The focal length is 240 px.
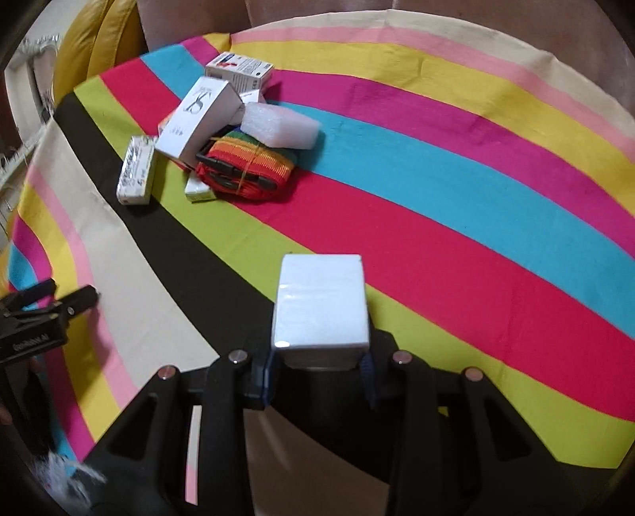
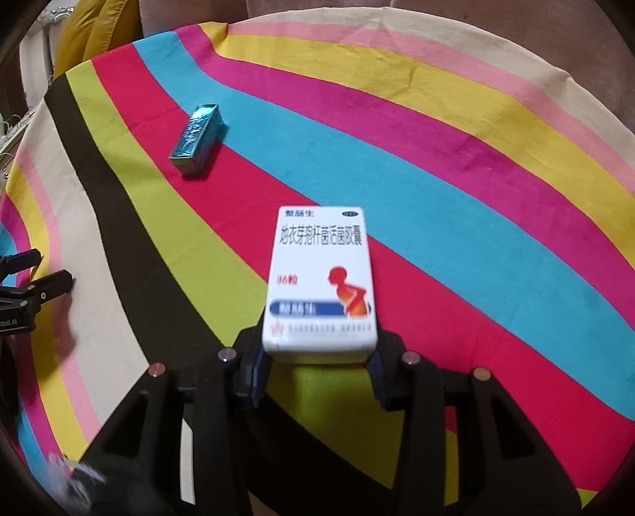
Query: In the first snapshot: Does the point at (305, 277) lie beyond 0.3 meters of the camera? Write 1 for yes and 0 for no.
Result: 0
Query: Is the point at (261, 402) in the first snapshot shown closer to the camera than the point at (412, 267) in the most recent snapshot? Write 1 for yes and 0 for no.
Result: 1
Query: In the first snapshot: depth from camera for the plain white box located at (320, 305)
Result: 0.097 meters
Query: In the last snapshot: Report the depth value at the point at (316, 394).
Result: 0.107 meters
